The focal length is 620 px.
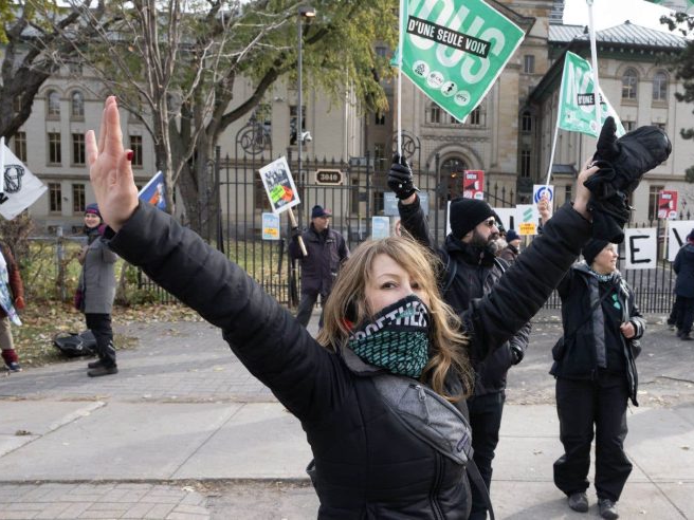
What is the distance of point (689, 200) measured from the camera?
4277 cm

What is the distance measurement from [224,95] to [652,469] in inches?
824

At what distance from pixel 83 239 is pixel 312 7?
1087 cm

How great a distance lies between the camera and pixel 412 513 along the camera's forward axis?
1712 mm

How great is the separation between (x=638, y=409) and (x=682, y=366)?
2523 mm

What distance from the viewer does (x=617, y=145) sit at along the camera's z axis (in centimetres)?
178

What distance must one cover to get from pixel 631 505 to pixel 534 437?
1.31 metres

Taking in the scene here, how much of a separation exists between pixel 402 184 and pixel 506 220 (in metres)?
8.60

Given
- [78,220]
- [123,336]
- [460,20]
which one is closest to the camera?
[460,20]

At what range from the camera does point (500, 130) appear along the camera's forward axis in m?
49.9

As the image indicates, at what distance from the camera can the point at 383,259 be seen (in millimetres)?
1930

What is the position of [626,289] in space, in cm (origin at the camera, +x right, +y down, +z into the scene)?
(201, 21, 436)

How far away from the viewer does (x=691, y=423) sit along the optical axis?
19.0 feet

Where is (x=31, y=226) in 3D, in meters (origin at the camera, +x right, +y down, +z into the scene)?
(-5.70, -0.60, 11.31)

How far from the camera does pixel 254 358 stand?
5.22ft

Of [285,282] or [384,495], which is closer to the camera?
[384,495]

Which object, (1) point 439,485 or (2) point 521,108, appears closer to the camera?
(1) point 439,485

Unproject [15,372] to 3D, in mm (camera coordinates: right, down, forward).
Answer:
(-4025, 1369, 7610)

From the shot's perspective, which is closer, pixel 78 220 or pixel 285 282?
pixel 285 282

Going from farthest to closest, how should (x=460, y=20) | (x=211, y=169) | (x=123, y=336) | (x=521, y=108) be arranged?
(x=521, y=108) > (x=211, y=169) > (x=123, y=336) > (x=460, y=20)

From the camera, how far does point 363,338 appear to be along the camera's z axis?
1766mm

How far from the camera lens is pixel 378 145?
187 ft

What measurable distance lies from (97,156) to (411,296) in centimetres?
93
